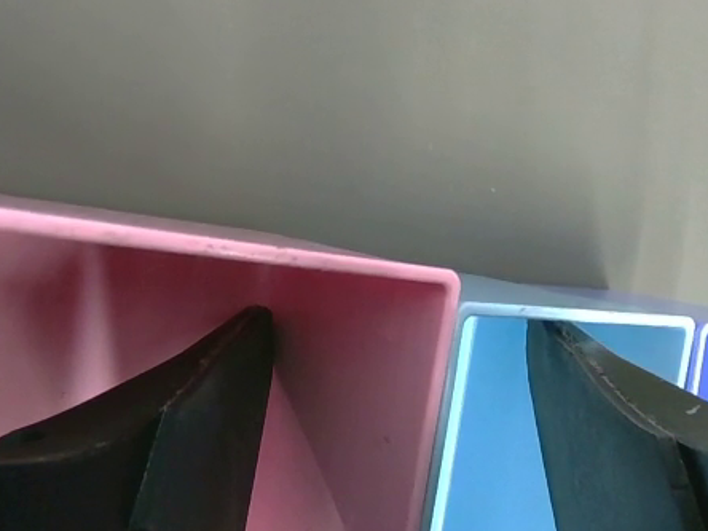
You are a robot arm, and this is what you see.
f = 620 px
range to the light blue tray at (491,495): 19.9cm
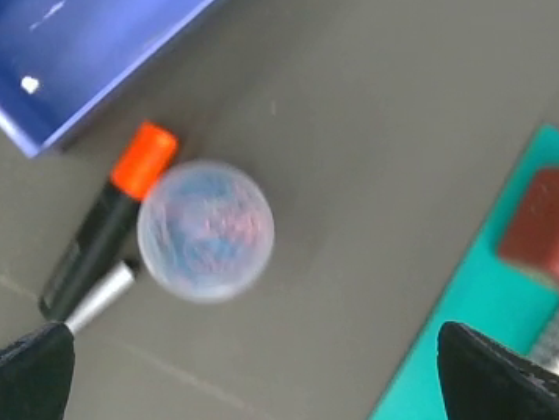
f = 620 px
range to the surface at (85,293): 30.1cm
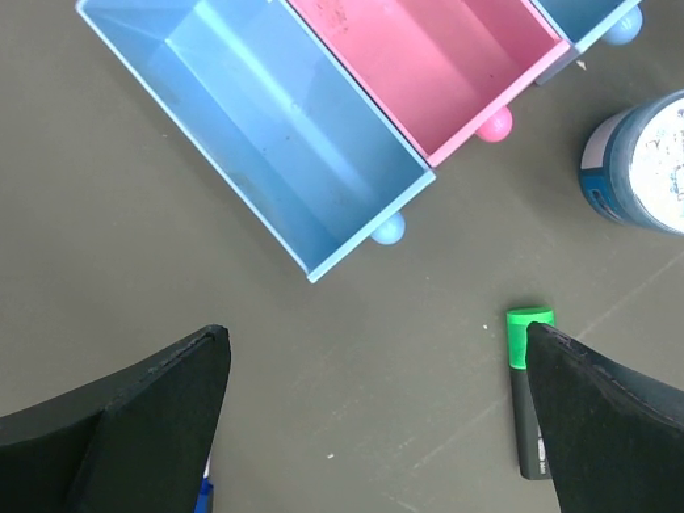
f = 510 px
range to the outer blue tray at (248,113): 30.4cm
